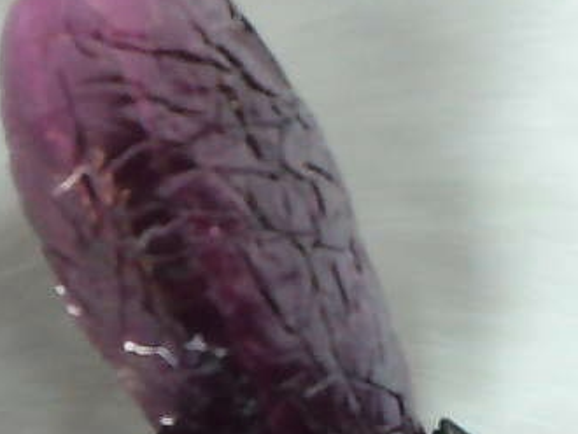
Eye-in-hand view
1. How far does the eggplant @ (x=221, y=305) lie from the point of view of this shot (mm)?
I'd estimate 99 millimetres.
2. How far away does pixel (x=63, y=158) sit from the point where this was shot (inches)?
It's 3.8 inches away.
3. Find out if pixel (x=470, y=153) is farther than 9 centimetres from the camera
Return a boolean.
true
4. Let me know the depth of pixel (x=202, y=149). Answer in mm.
Pixel (x=202, y=149) sits about 97 millimetres away.
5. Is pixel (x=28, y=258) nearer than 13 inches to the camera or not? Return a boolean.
true
